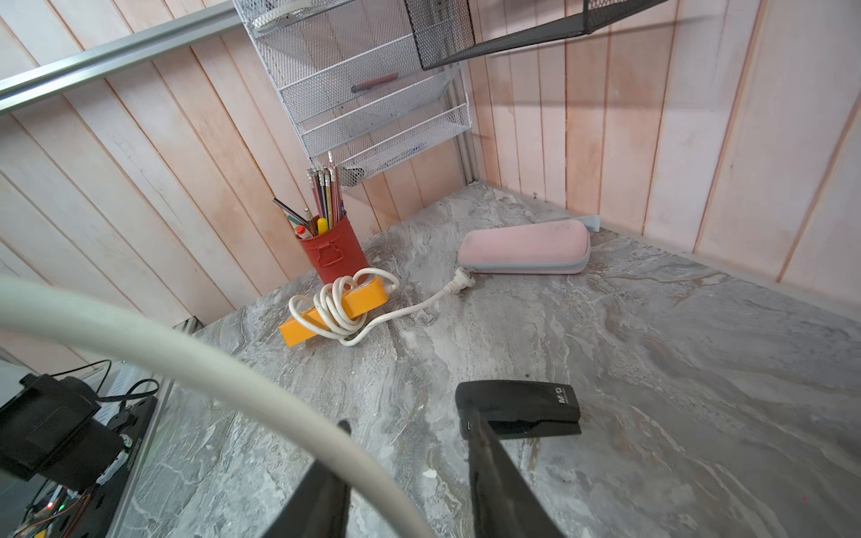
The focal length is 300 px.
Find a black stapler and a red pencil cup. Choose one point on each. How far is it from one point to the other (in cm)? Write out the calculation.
Black stapler: pixel (524, 408), depth ≈ 24.9 cm
Red pencil cup: pixel (333, 251), depth ≈ 50.0 cm
Gap across the image ≈ 26.2 cm
Depth gap = 50.0 - 24.9 = 25.1 cm
Distance = sqrt(gap across the image^2 + depth gap^2) = sqrt(26.2^2 + 25.1^2) = 36.3 cm
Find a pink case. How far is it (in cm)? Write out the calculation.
Pixel: (548, 247)
Edges: (460, 246), (590, 246)
Apparent span = 590 - 460 = 130 px
True span ≈ 17.2 cm
Distance = focal length * true span / apparent span = 300 * 17.2 / 130 = 39.7 cm
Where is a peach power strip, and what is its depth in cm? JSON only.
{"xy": [369, 296], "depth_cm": 41.7}
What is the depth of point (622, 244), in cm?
40.8
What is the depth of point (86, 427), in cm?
36.2
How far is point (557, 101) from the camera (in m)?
0.48
